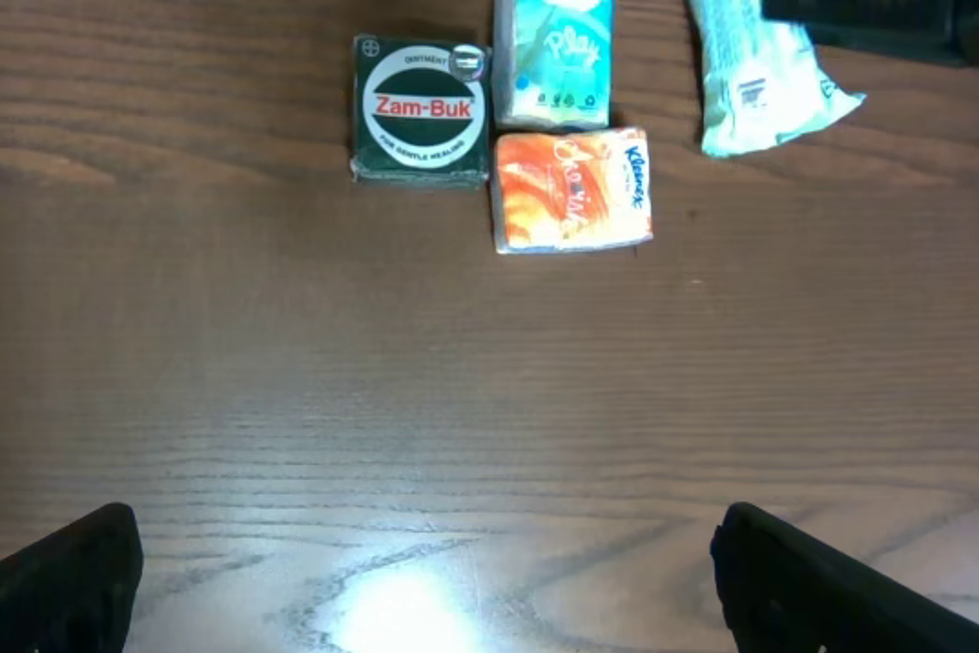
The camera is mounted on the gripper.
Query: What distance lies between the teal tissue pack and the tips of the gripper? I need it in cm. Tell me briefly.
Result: It's 24.8 cm.
